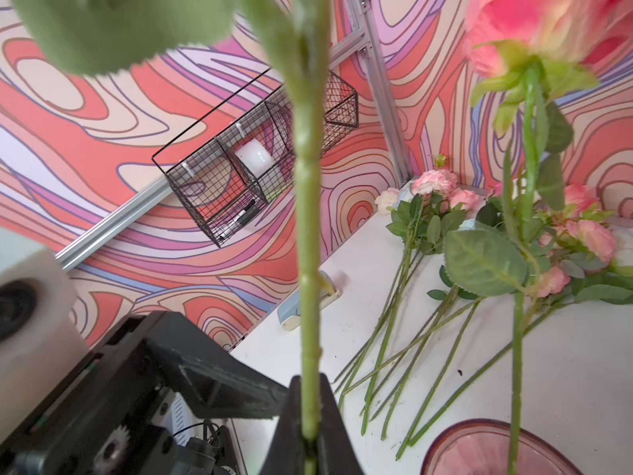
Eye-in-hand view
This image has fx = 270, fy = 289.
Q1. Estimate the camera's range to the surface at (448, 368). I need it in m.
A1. 0.420 m

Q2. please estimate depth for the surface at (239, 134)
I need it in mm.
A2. 541 mm

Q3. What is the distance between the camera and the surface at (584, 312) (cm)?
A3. 39.9 cm

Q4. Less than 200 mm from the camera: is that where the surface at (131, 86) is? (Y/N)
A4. N

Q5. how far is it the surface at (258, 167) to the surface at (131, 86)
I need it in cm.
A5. 25.6 cm

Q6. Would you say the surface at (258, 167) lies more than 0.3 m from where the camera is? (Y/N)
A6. Y

